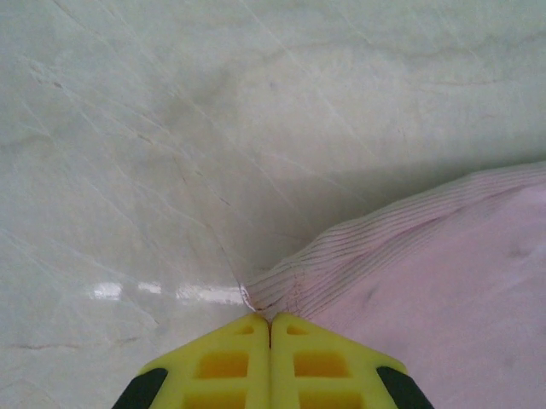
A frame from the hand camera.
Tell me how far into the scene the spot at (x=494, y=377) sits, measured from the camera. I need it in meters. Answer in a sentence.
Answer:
The spot at (x=494, y=377) has a depth from the camera of 0.194 meters.
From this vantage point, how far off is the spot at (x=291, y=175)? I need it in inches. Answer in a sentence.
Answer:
The spot at (x=291, y=175) is at a depth of 5.5 inches.
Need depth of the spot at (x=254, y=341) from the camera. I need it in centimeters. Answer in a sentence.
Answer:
The range from the camera to the spot at (x=254, y=341) is 7.3 centimeters.
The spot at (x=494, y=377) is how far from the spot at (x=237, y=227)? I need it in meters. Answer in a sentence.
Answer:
The distance separating the spot at (x=237, y=227) and the spot at (x=494, y=377) is roughly 0.180 meters.
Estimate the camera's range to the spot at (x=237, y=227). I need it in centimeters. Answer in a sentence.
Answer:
The distance between the lens and the spot at (x=237, y=227) is 14.2 centimeters.
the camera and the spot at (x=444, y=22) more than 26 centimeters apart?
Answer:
No.
